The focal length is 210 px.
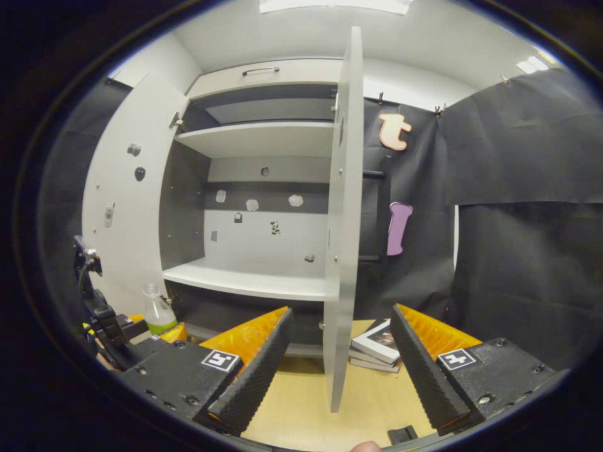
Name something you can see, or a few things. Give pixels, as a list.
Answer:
- bottle [158,311]
- wooden table [312,402]

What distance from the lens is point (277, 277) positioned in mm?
567

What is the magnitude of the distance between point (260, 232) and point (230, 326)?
37.5 centimetres

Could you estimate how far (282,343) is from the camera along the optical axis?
11.4cm

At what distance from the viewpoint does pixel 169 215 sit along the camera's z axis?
517 mm

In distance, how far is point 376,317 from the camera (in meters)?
0.98

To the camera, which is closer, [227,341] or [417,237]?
[227,341]

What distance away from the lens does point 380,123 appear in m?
0.94

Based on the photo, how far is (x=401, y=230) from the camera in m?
0.97

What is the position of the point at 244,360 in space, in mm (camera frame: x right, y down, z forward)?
(-33, 76, 77)

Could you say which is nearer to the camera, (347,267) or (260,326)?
(260,326)

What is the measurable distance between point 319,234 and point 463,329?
2.785 feet

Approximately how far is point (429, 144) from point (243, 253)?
1189 mm

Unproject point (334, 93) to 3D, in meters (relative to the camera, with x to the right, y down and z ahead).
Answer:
(0.075, -0.445, 0.465)

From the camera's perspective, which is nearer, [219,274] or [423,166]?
[219,274]

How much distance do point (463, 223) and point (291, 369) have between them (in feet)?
3.33

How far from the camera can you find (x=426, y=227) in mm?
948

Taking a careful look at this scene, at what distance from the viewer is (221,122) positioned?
67.4 cm
